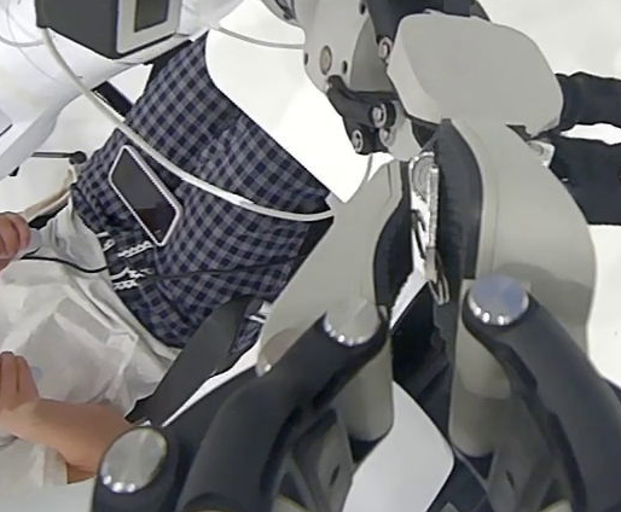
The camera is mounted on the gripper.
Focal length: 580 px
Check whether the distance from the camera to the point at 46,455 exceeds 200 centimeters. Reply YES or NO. NO
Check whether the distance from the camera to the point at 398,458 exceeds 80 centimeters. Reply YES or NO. NO
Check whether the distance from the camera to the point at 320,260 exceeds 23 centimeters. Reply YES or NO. NO
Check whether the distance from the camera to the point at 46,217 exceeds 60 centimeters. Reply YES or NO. YES
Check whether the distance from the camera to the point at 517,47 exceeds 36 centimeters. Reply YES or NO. NO
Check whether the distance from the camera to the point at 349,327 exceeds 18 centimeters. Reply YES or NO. NO
